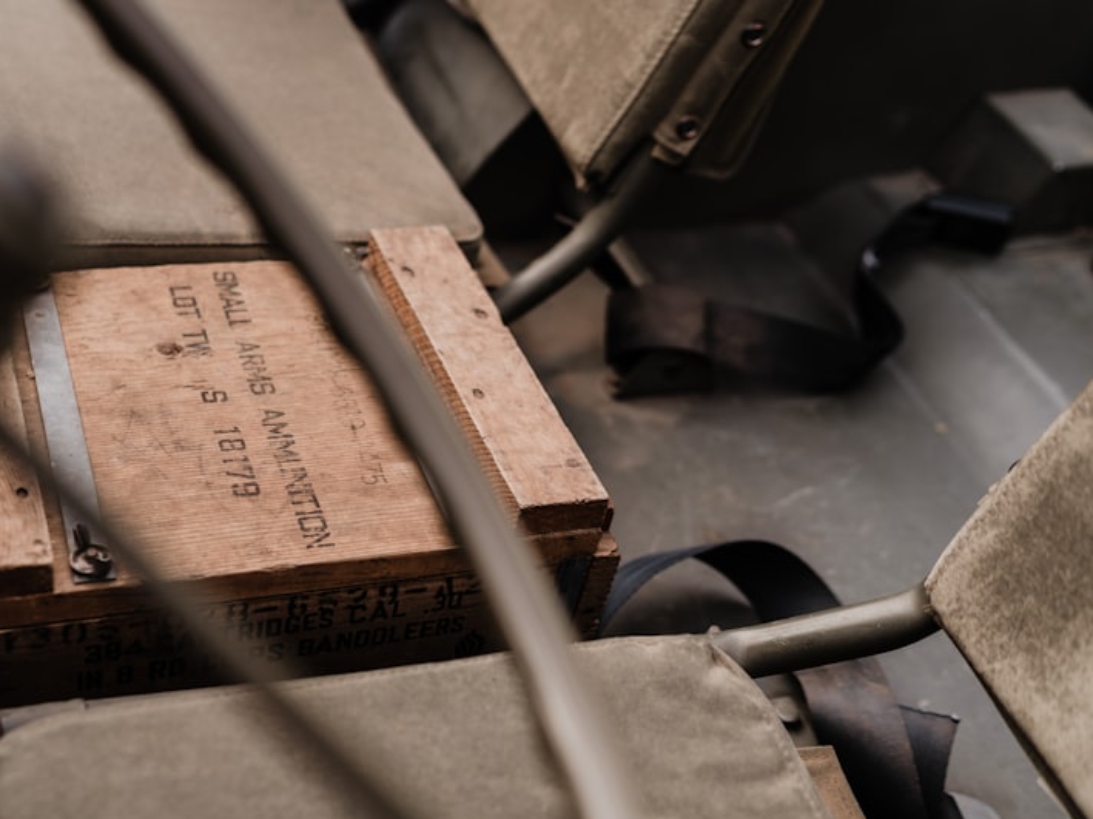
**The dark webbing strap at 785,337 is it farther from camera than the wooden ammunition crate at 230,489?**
Yep.

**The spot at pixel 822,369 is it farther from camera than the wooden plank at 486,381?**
Yep.

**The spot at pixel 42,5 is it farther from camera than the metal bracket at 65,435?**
Yep.

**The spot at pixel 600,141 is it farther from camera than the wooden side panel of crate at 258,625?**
Yep.

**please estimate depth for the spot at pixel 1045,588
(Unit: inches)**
48.8 in from the camera.

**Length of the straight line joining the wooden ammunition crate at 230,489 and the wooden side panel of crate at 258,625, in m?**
Roughly 0.083 m in a straight line.

